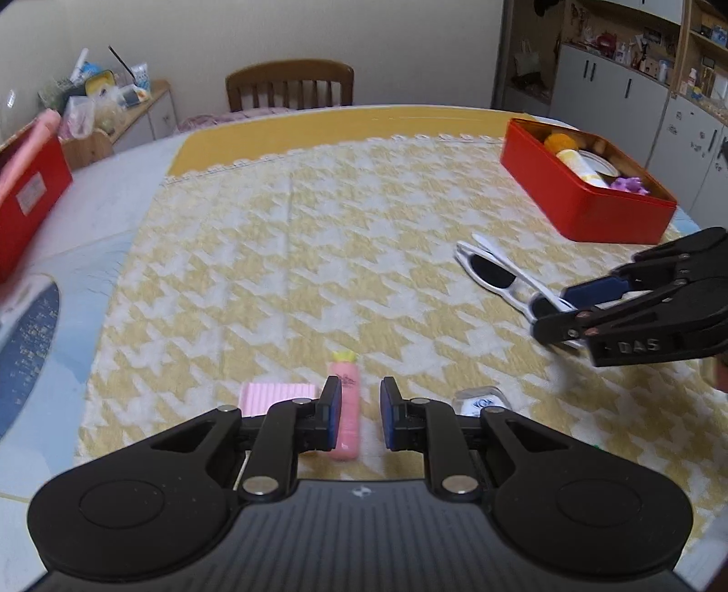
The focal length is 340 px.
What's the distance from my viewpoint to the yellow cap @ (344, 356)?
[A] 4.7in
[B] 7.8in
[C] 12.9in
B
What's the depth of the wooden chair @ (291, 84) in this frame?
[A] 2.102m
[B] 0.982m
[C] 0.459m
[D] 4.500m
B
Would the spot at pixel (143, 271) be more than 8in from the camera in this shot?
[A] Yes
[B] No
A
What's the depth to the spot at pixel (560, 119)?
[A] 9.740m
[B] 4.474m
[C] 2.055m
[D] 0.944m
C
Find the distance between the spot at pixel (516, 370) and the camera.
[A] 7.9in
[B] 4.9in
A
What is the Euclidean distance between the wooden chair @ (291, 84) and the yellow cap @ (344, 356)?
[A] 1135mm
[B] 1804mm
A
